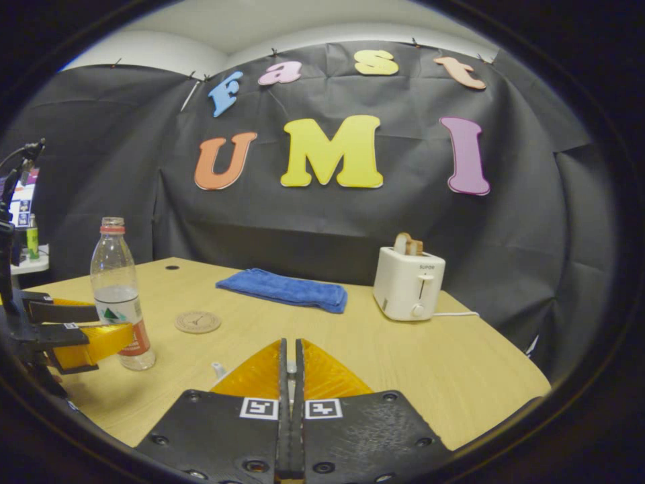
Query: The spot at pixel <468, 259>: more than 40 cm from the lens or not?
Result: Yes.
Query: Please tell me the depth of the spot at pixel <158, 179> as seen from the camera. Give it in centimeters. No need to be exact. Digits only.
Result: 79
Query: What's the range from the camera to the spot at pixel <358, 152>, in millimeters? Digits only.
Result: 635
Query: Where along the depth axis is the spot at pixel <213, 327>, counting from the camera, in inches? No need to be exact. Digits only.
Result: 13
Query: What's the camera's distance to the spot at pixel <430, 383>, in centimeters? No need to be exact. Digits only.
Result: 21
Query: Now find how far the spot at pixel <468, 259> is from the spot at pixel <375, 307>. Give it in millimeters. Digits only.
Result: 354
